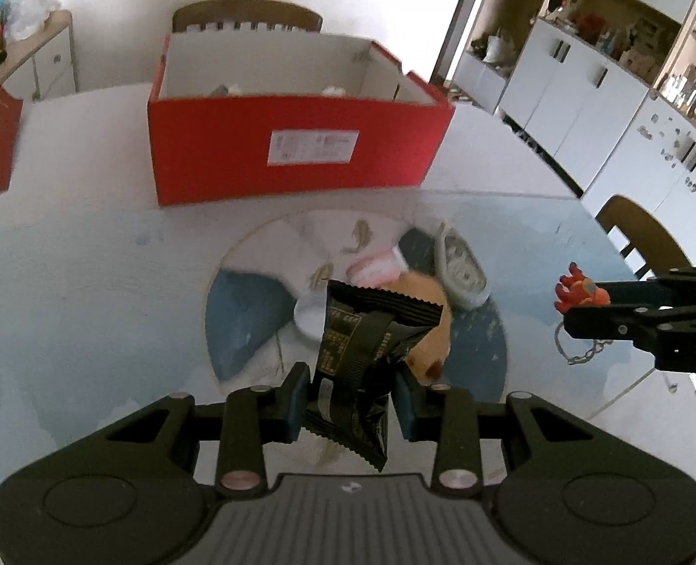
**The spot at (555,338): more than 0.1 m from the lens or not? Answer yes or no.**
Yes.

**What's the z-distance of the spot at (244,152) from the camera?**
29 cm.

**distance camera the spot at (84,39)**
73 cm.

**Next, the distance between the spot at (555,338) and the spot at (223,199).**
34 cm.

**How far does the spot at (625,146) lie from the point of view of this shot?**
151 cm.

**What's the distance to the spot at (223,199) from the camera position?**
33 cm.

